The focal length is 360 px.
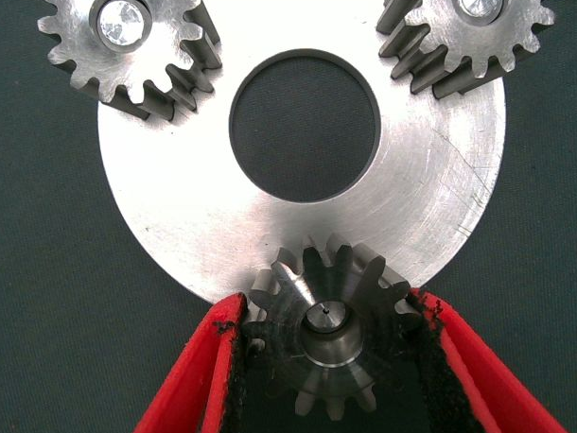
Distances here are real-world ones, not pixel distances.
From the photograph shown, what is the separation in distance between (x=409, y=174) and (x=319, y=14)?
6.3cm

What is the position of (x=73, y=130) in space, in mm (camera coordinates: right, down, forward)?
(-78, -31, 132)

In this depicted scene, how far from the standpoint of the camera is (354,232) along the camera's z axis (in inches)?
5.05

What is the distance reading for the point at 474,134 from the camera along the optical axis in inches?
4.93

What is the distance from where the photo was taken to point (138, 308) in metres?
0.137

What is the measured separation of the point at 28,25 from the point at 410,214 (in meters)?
0.152

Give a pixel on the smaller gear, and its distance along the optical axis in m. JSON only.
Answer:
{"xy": [325, 340], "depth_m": 0.089}

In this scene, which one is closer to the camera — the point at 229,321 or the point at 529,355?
the point at 229,321

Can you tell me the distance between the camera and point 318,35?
0.122m

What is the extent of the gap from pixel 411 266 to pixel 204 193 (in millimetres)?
78

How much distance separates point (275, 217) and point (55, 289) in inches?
3.41

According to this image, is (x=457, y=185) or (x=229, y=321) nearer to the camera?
(x=229, y=321)

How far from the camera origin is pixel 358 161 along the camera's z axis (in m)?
0.131

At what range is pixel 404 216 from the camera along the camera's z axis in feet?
0.420

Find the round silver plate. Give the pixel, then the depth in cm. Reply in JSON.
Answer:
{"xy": [434, 203], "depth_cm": 12.8}

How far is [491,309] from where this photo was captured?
0.452 feet

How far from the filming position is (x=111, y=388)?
139mm

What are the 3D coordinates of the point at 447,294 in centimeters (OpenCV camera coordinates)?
(6.0, 2.9, 13.6)
